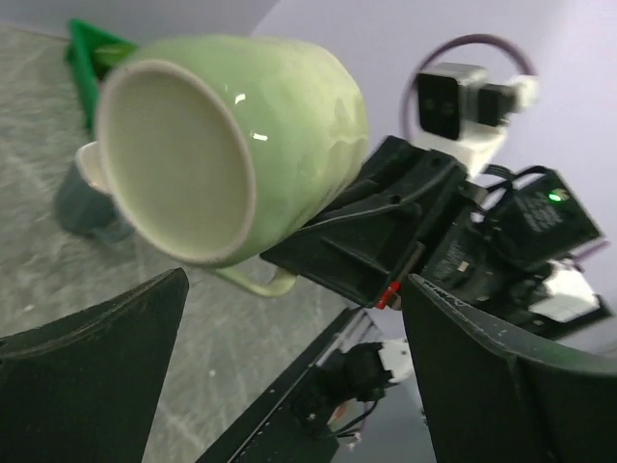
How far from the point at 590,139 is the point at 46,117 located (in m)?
0.933

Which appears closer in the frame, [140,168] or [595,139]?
[140,168]

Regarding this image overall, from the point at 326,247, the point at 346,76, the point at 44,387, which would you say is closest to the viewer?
the point at 44,387

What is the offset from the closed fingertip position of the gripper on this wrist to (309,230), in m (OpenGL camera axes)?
(0.007, 0.020, -0.050)

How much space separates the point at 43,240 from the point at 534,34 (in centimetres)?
87.4

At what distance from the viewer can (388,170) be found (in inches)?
9.35

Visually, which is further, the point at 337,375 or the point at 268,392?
the point at 337,375

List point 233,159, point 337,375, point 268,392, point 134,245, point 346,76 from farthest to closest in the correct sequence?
point 337,375 > point 268,392 > point 134,245 > point 346,76 > point 233,159

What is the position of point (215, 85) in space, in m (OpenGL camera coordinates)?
(-0.026, 0.042, -0.106)

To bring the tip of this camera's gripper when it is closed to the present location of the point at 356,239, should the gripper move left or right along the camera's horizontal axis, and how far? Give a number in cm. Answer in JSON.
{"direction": "right", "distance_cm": 3.4}

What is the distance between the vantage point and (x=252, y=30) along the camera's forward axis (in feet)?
3.000

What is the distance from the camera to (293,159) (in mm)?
123

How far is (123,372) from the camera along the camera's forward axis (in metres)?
0.099

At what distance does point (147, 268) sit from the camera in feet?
1.812

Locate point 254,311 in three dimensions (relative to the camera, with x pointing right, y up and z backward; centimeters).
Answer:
(-9.3, -13.7, -67.2)

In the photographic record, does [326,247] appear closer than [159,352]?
No

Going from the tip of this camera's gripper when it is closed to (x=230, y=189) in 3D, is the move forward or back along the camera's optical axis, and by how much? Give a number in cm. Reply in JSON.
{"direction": "back", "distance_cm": 3.1}

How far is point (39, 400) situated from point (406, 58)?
2.819ft

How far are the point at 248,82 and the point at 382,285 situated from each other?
0.146 m

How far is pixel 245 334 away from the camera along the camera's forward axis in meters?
0.626

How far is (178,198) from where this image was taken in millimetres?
131

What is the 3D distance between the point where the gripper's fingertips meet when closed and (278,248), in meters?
0.049

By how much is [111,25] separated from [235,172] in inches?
30.62

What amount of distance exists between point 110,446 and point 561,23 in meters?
0.891

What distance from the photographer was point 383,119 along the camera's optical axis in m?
0.832

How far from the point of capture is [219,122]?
0.109 meters

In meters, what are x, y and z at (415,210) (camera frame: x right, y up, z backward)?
(0.061, 0.013, -0.214)
